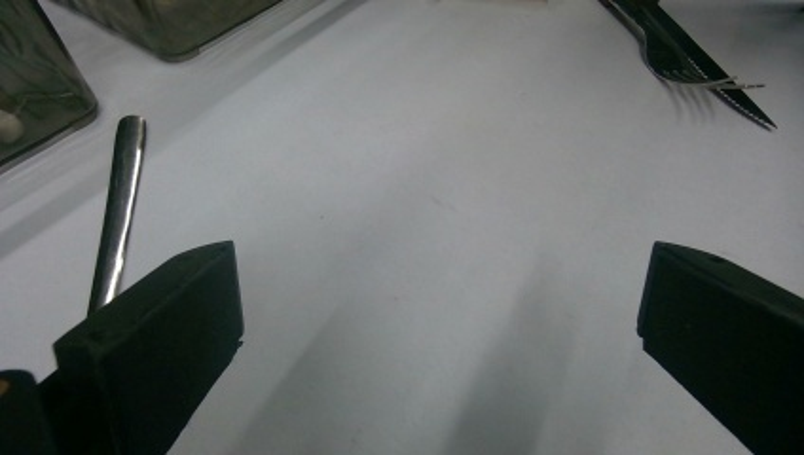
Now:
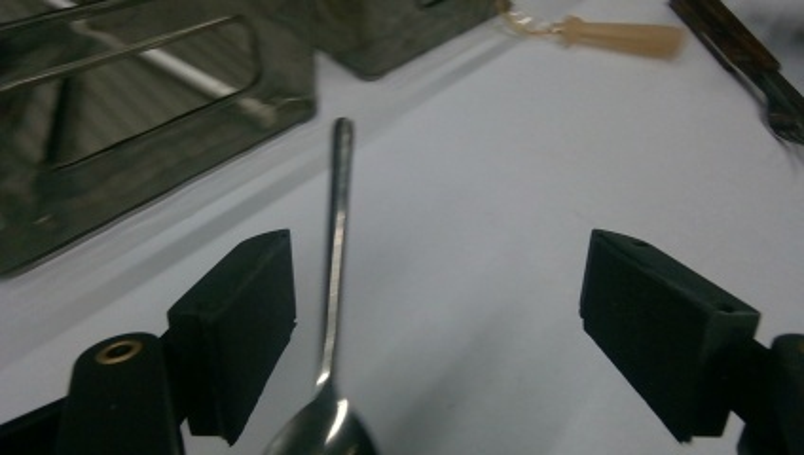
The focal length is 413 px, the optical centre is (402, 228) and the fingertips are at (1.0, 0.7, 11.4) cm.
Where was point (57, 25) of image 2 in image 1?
out of view
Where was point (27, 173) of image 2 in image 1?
out of view
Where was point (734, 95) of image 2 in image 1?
[614, 34]
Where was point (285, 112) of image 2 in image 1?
[30, 119]
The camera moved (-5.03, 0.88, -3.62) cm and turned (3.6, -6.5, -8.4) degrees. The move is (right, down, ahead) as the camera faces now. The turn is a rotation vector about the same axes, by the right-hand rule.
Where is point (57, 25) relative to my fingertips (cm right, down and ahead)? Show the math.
Same point in image 1: out of view, so can't triangulate
Depth ~ 11.2 cm
Right of the camera = (x - centre x) * depth / focal length = (57 - 402) * 11.2 / 413 = -9.4 cm
Down from the camera = (y - centre y) * depth / focal length = (25 - 228) * 11.2 / 413 = -5.5 cm
Offset = (right, down, depth) - fingertips = (-9.4, -5.5, 11.2) - (1.0, 0.7, 11.4) = (-10.4, -6.2, -0.2) cm
Between the fingers? no
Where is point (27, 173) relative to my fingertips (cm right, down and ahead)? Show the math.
Same point in image 1: out of view, so can't triangulate
Depth ~ 12.9 cm
Right of the camera = (x - centre x) * depth / focal length = (27 - 402) * 12.9 / 413 = -11.7 cm
Down from the camera = (y - centre y) * depth / focal length = (173 - 228) * 12.9 / 413 = -1.7 cm
Offset = (right, down, depth) - fingertips = (-11.7, -1.7, 12.9) - (1.0, 0.7, 11.4) = (-12.7, -2.4, 1.5) cm
Between the fingers? no
